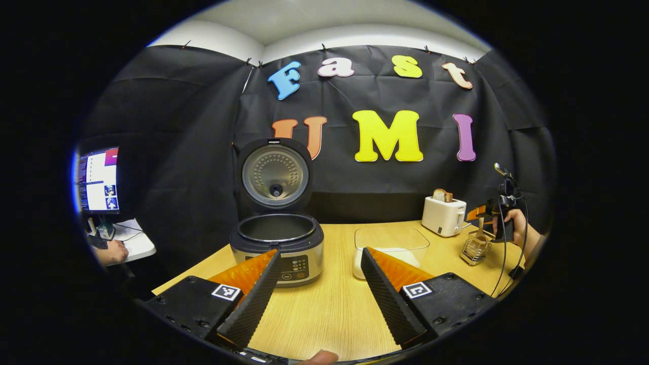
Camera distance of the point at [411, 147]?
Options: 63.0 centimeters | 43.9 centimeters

63.0 centimeters

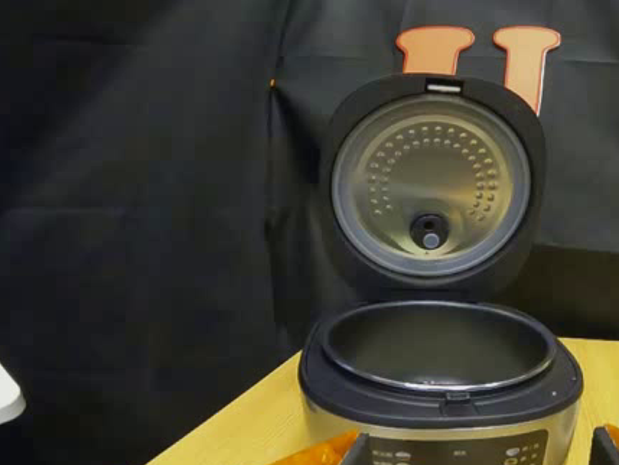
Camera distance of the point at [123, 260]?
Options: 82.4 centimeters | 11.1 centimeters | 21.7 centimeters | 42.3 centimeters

82.4 centimeters

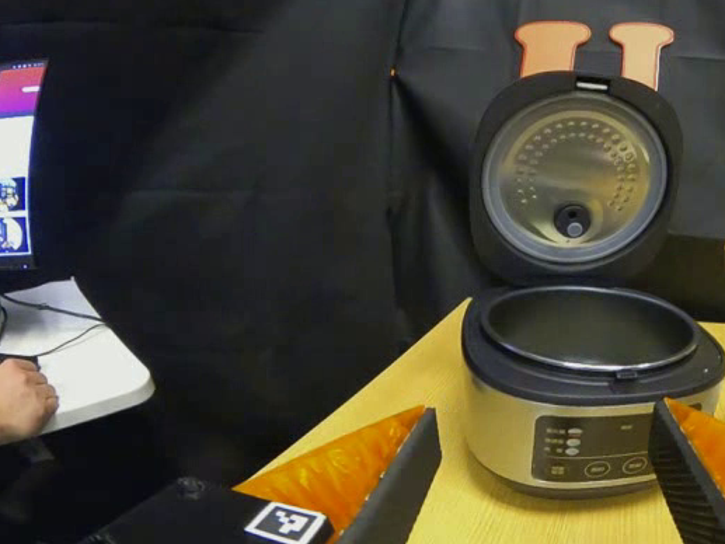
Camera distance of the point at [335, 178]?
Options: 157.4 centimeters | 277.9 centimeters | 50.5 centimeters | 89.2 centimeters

89.2 centimeters

